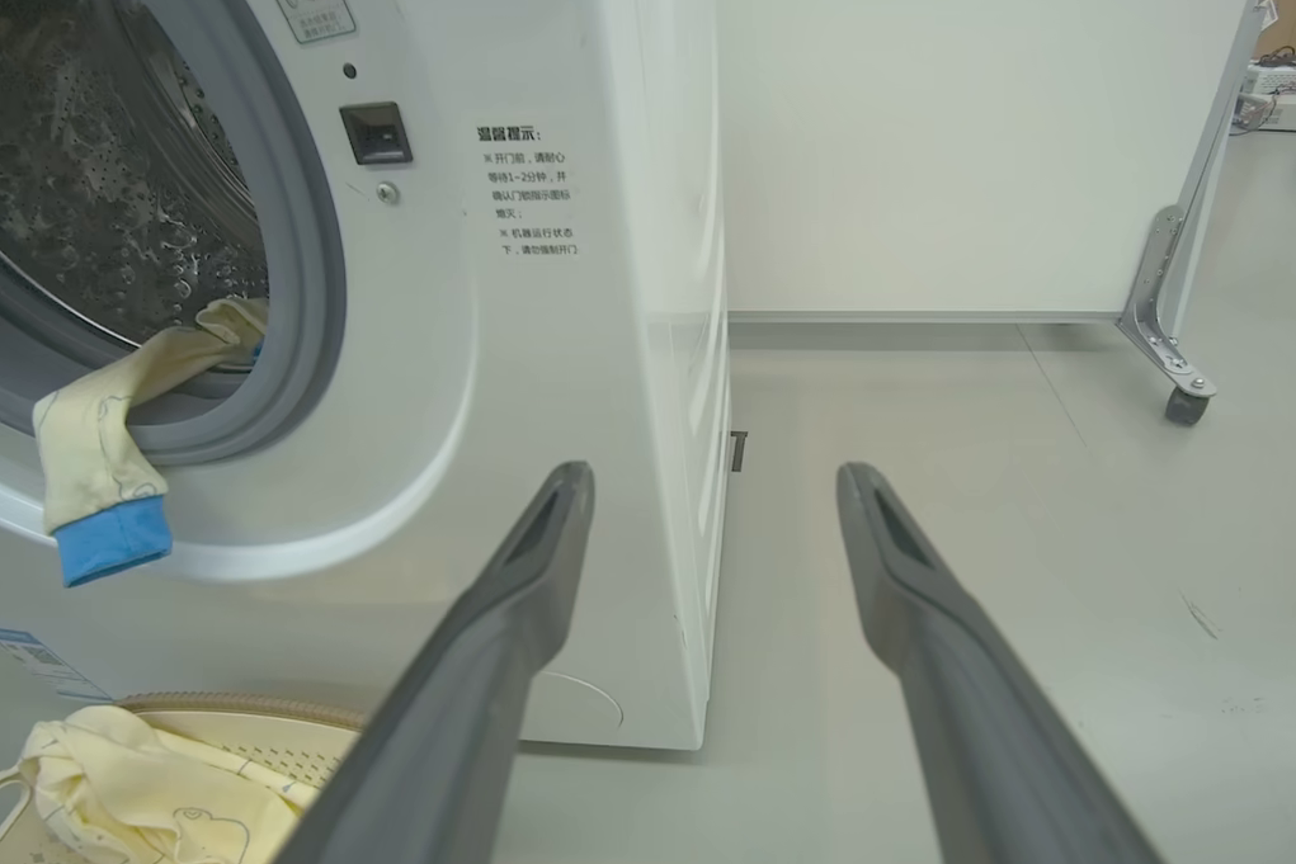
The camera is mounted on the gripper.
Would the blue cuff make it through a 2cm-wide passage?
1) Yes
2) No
2

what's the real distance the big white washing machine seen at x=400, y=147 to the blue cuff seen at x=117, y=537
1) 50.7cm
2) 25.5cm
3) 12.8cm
2

